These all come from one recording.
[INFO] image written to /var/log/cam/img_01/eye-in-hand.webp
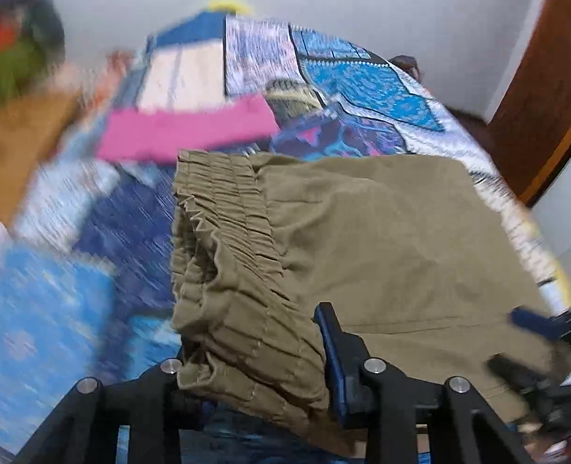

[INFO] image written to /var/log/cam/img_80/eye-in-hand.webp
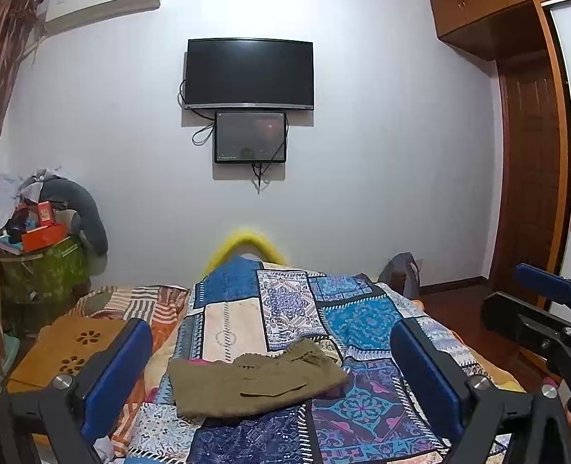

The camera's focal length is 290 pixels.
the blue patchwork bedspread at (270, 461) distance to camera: 0.300 meters
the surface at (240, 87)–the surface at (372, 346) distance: 1.422 meters
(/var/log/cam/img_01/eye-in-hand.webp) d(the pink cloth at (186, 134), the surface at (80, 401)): 0.392 meters
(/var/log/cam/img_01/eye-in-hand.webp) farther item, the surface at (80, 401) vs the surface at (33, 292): the surface at (33, 292)
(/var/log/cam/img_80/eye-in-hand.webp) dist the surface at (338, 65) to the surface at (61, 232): 1.905 meters
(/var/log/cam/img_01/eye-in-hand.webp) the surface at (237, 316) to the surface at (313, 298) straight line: 0.083 meters
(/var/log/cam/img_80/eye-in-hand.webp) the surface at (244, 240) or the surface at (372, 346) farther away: the surface at (244, 240)
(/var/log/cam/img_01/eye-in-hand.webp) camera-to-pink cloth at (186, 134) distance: 0.385 meters
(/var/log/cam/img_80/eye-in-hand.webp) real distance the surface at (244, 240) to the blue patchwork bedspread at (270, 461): 1.431 meters
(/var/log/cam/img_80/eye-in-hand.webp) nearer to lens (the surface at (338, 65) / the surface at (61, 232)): the surface at (61, 232)
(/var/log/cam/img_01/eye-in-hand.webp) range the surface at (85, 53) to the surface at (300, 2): 1.168 meters
